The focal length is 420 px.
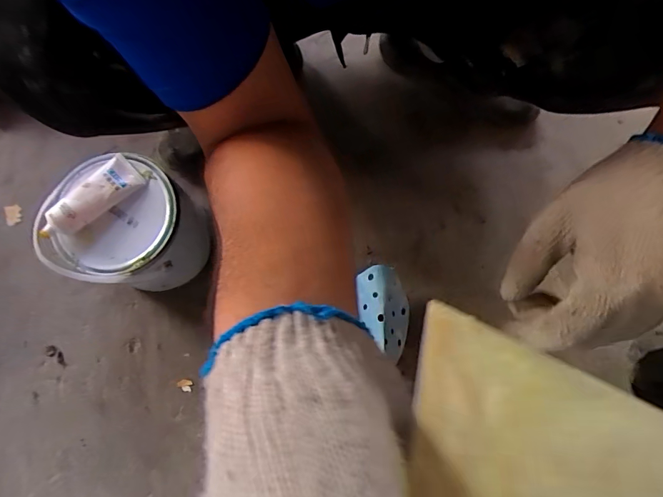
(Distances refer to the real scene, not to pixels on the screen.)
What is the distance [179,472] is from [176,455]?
0.023 metres

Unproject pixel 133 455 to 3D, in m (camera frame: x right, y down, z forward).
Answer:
(-0.297, 0.310, 0.622)

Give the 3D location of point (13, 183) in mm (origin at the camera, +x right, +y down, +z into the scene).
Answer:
(-582, -120, 761)

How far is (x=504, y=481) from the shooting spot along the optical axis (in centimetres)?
9.7

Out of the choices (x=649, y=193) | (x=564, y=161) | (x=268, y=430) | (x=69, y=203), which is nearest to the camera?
(x=268, y=430)

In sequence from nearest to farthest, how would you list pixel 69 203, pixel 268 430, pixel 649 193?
pixel 268 430 → pixel 649 193 → pixel 69 203

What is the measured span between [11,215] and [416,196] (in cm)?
74.5

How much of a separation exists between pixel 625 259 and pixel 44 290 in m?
0.898

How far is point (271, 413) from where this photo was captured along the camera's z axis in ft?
0.300

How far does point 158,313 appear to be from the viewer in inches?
26.20

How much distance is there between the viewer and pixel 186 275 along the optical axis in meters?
0.624

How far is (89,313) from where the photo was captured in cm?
70.8

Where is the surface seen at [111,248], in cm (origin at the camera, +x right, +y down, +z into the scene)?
(-27.4, 0.0, 51.9)

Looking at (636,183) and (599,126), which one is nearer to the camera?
(636,183)

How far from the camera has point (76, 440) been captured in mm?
653

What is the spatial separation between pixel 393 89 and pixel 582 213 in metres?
0.546

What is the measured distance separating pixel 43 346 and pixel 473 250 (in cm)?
75.4

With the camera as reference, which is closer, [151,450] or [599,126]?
[151,450]

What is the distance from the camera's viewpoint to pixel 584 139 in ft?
2.272

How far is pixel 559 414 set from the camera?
4.00 inches

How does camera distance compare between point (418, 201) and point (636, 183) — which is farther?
point (418, 201)

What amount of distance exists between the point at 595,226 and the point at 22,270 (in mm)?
1018

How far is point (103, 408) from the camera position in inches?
25.60
